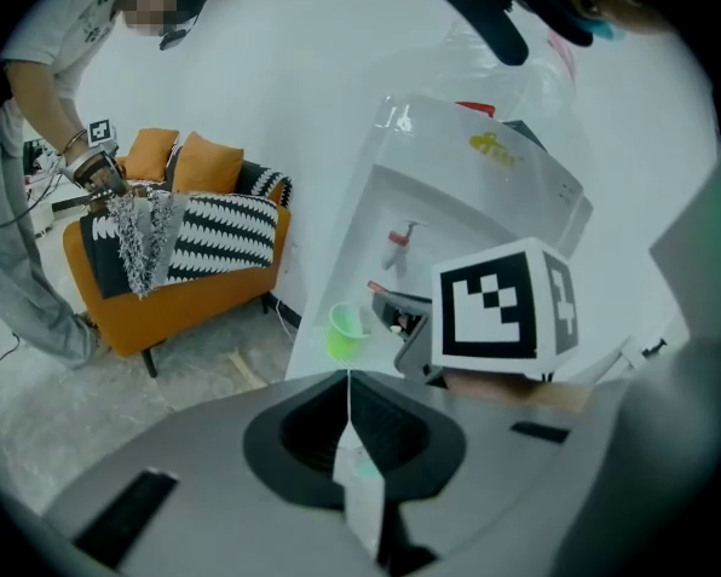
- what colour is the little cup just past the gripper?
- bright green
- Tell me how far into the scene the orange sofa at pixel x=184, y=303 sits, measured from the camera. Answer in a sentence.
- The image puts the orange sofa at pixel x=184, y=303 at a depth of 42.1 cm.
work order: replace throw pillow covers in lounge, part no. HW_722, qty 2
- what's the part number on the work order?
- HW_722
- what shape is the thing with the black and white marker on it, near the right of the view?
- a cube
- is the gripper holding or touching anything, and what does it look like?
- looks like a thin, pale strip
